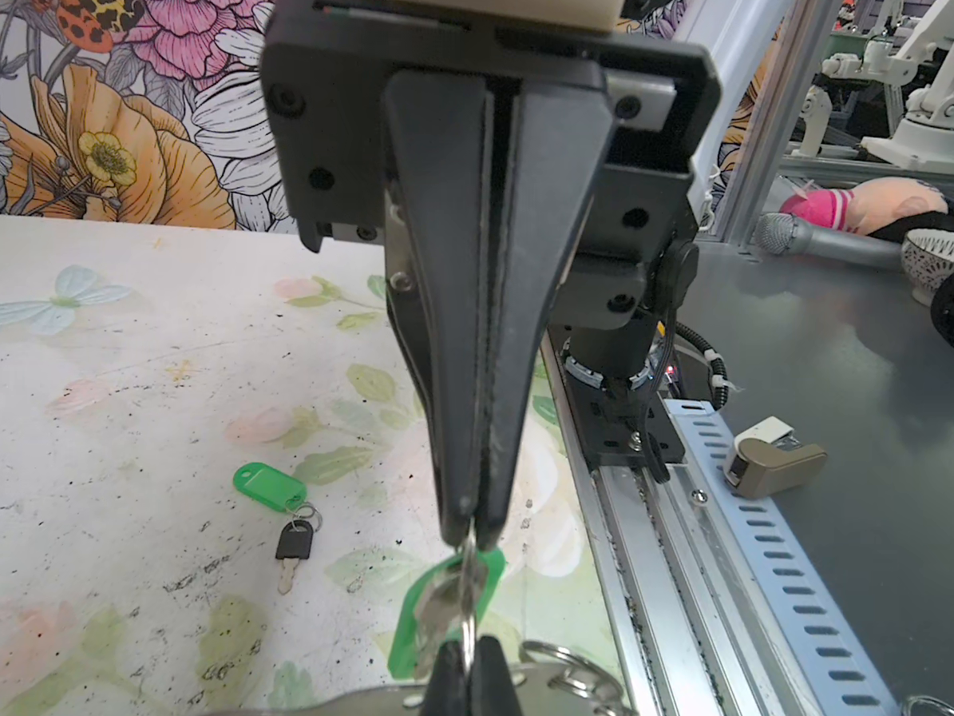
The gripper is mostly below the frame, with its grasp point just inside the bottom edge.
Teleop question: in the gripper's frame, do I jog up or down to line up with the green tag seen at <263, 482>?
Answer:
Down
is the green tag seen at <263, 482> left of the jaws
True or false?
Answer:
True
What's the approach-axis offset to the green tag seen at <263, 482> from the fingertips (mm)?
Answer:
202 mm
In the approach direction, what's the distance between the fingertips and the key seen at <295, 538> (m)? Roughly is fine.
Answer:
0.16 m
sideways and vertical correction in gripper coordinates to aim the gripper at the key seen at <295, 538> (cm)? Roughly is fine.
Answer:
10 cm left and 13 cm down
